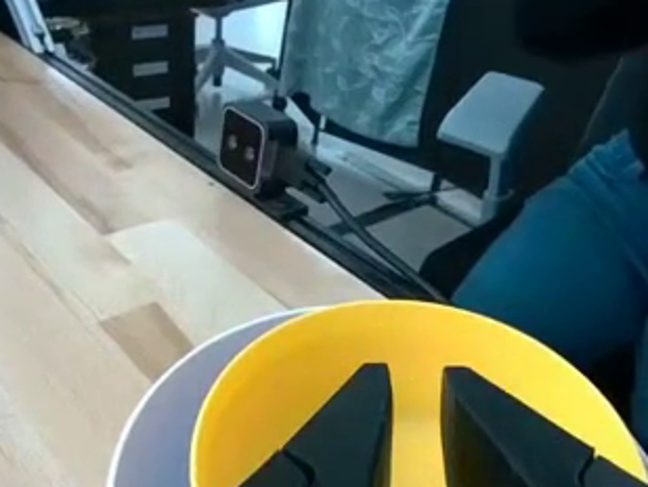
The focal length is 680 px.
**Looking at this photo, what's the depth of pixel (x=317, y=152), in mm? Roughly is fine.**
2917 mm

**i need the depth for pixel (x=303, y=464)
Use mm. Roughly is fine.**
70 mm

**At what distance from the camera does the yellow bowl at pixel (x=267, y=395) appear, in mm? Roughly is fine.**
205 mm

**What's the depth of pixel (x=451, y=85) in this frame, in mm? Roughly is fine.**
2436 mm

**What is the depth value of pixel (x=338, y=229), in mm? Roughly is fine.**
418 mm

